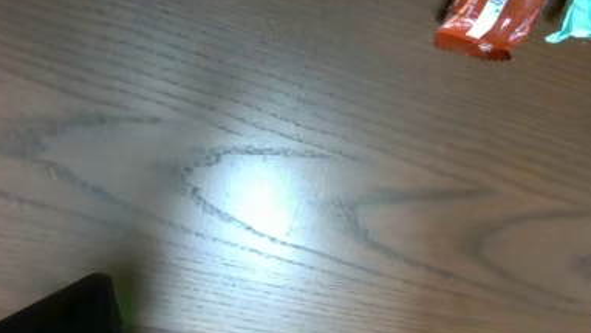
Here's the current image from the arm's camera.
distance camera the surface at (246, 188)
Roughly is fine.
0.34 m

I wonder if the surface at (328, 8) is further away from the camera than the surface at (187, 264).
no

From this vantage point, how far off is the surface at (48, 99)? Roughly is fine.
0.31 m

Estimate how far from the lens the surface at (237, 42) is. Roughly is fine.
0.29 m

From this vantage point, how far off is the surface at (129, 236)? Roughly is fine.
0.35 m

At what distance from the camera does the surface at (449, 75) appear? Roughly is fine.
0.30 m

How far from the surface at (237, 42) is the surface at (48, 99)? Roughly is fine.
0.12 m

